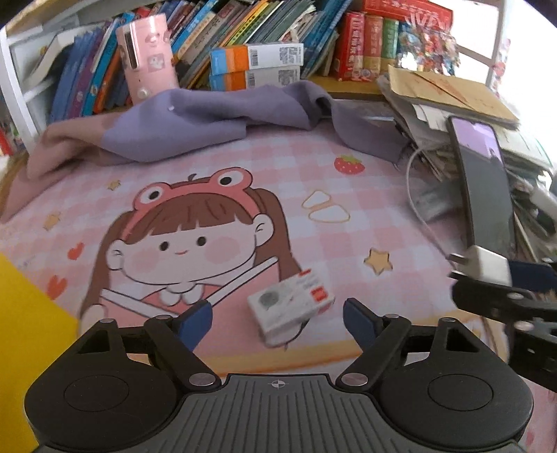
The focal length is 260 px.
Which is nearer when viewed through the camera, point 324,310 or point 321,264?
point 324,310

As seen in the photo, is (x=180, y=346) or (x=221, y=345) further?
(x=221, y=345)

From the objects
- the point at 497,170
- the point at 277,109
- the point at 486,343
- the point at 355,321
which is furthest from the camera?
the point at 277,109

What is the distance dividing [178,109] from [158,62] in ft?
0.339

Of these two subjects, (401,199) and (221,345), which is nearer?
(221,345)

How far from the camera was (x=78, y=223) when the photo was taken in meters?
0.246

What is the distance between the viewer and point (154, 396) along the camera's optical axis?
4.8 centimetres

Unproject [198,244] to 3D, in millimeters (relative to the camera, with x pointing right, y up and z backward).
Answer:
(-73, -4, -223)

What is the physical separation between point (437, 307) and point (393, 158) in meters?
0.203

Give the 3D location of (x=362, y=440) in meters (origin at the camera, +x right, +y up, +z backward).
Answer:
(0.016, -0.038, -0.037)

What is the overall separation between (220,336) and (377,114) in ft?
1.233

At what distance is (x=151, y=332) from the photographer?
82 millimetres

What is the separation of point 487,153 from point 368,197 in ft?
0.500

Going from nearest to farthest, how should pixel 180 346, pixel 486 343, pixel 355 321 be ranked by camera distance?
pixel 180 346 → pixel 355 321 → pixel 486 343

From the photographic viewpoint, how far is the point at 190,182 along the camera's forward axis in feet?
0.916

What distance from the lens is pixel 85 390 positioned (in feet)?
0.142

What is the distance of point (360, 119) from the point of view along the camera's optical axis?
328 millimetres

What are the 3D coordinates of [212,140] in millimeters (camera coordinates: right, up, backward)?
(-89, 131, -316)

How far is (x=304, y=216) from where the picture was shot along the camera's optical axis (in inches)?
9.50

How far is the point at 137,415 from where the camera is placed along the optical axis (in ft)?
0.136

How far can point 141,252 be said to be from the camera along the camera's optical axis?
219 mm

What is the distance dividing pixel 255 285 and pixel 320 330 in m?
0.060

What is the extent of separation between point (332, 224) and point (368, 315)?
0.435 ft
